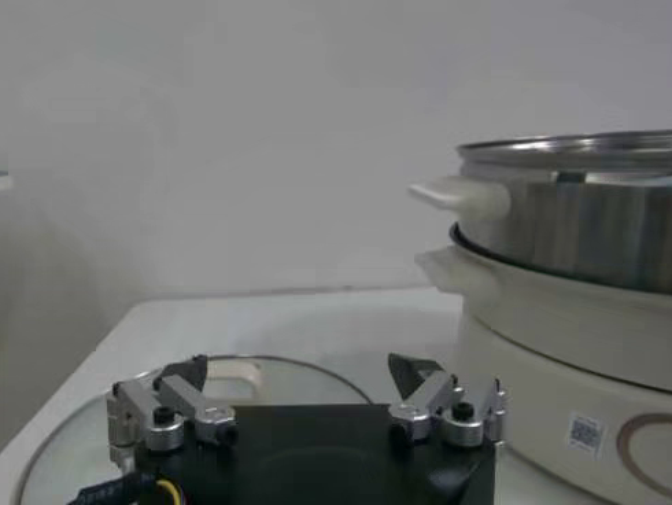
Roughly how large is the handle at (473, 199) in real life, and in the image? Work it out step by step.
Real size ~ 7.3 cm
Edges: (410, 188), (509, 206)
Size in the image = sqrt((509 - 410)**2 + (206 - 188)**2) = 101 px
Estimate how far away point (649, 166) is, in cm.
21.8
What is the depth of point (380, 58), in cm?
60.5
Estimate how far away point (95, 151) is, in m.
0.652
